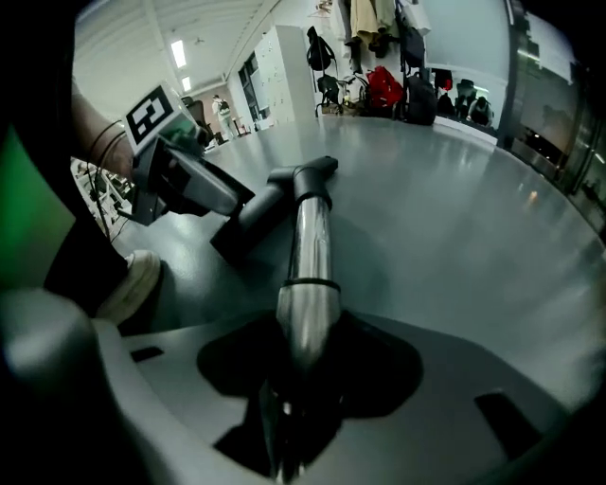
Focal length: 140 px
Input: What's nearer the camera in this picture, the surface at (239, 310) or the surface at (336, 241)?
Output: The surface at (239, 310)
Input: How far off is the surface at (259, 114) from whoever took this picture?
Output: 3868 millimetres
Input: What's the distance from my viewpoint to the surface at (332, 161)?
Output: 274 millimetres
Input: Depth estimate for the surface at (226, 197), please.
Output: 140 millimetres
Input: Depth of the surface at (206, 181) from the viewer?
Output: 130 millimetres
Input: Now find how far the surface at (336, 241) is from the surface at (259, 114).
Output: 5967 millimetres
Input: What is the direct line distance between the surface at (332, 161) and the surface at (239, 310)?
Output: 302 millimetres
